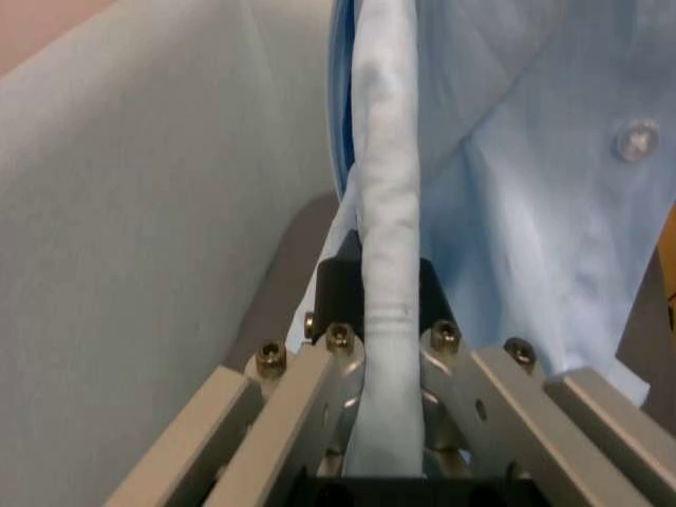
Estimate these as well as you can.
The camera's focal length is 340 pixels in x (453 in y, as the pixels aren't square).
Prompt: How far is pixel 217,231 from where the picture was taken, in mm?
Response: 577 millimetres.

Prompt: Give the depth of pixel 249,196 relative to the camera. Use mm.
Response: 641 millimetres.

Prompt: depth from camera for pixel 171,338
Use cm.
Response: 50.8 centimetres.

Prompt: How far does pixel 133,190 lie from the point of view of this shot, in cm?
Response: 45.2 centimetres.

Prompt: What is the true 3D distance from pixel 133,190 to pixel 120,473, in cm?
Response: 27.8 centimetres.

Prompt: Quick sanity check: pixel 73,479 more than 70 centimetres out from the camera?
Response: No.

